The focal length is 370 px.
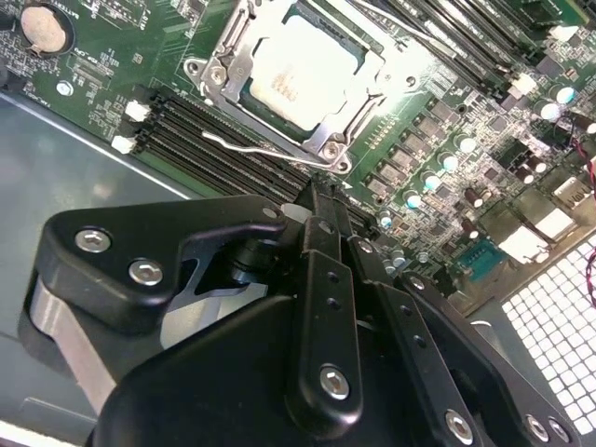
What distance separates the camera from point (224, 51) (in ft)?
0.574

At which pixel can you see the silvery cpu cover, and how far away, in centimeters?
[222, 76], 18.1 centimeters

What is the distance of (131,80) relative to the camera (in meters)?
0.189

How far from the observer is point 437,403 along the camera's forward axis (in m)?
0.067

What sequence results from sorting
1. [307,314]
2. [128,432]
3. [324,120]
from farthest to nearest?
[324,120]
[307,314]
[128,432]

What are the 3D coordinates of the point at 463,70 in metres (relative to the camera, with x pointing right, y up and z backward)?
(0.082, 0.074, -0.180)

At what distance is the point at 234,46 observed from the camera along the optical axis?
17.3 cm

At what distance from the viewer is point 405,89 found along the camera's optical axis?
0.186 metres

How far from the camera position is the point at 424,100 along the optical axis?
18.9 centimetres

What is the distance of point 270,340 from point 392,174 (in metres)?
0.152

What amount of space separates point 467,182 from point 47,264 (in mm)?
208

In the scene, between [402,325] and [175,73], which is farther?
[175,73]

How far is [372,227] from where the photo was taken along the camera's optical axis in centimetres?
21.6

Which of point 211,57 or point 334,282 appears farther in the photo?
point 211,57

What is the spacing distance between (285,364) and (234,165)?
0.156 meters

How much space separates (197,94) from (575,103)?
0.640 ft

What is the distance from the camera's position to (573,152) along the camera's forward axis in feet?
0.653

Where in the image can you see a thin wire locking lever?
[250,148]

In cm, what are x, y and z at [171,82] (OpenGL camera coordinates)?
(-6.4, 7.2, -18.8)
